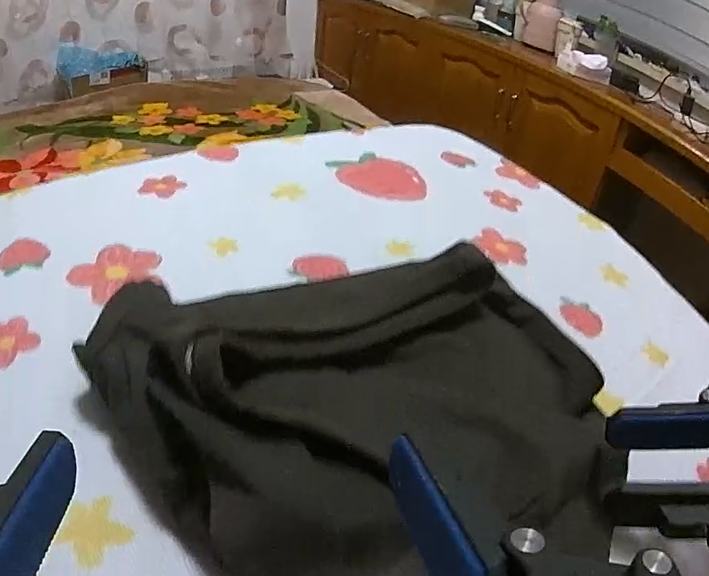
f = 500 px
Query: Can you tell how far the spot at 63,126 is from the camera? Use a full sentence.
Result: The distance between the camera and the spot at 63,126 comes out to 100.6 cm.
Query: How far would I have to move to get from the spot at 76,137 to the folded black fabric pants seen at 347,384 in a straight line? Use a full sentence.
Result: The estimated distance from the folded black fabric pants seen at 347,384 to the spot at 76,137 is 107.7 cm.
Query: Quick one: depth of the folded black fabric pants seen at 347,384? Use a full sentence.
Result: From where the picture was taken, the folded black fabric pants seen at 347,384 are about 19.2 cm away.
